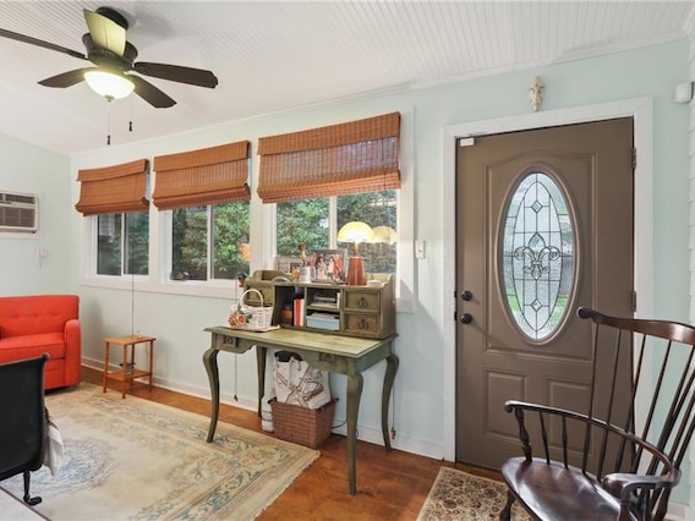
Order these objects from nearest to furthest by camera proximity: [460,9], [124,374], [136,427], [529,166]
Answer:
[460,9]
[529,166]
[136,427]
[124,374]

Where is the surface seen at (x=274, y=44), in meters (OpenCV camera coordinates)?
(-0.44, -1.31, 2.29)

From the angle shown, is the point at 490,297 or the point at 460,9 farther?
the point at 490,297

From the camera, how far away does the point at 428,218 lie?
2546 millimetres

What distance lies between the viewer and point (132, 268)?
169 inches

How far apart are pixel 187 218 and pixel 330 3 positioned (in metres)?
2.64

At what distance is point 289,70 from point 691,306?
106 inches

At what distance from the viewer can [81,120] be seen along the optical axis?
149 inches

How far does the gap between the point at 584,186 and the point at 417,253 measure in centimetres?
105

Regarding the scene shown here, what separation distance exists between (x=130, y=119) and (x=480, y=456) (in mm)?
4015

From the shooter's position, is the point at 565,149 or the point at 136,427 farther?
the point at 136,427

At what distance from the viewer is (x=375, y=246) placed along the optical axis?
112 inches

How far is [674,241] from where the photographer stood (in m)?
1.92

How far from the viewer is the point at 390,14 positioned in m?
1.95

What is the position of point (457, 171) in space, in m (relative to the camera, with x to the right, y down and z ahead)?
(0.72, -0.58, 2.44)

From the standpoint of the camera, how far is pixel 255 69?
2566 millimetres

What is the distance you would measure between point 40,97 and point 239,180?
2.01 m

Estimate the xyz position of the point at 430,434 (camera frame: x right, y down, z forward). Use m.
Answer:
(0.56, 1.18, 2.54)

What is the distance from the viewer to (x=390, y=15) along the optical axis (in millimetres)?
1959

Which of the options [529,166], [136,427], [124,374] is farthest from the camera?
[124,374]

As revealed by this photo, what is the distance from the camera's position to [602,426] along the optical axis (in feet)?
4.82

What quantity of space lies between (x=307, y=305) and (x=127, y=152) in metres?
2.93

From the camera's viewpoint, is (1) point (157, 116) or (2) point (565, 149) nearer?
(2) point (565, 149)
